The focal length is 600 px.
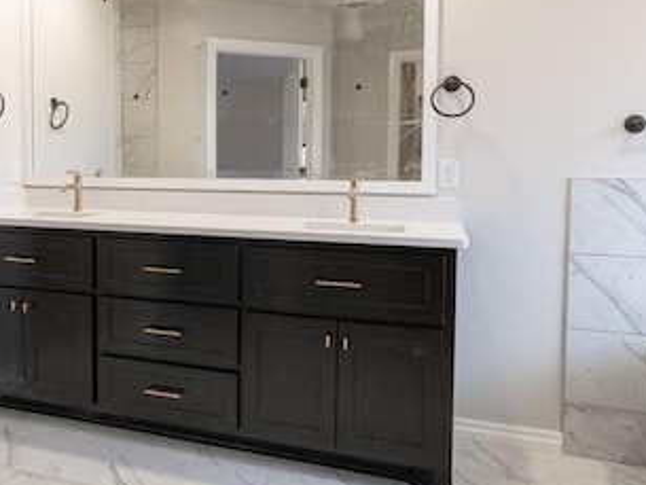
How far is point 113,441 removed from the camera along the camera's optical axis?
246cm

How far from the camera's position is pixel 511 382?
108 inches

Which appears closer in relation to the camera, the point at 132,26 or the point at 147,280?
the point at 147,280

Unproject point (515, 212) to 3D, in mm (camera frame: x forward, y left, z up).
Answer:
(2642, -742, 133)

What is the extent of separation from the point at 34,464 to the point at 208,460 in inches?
26.2

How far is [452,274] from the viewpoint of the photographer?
7.08 feet

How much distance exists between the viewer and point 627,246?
8.49ft

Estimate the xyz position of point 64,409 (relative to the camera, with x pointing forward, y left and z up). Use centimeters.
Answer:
(260, 116, -75)

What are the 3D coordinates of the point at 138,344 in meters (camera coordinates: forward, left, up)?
(2.38, 0.75, -0.41)

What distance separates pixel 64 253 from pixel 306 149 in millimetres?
1159

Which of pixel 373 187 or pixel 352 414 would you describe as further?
pixel 373 187

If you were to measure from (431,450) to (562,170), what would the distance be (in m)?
1.19

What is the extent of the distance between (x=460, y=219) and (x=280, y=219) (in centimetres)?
74

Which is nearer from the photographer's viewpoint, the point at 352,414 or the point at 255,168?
the point at 352,414

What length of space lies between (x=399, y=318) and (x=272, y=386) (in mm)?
537

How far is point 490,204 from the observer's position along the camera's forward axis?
8.68 feet

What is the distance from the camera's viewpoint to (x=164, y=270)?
2335 millimetres

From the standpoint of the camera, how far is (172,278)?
91.9 inches

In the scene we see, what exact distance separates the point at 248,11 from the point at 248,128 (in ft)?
1.81

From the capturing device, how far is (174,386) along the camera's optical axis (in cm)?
238

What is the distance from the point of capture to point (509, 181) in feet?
8.62
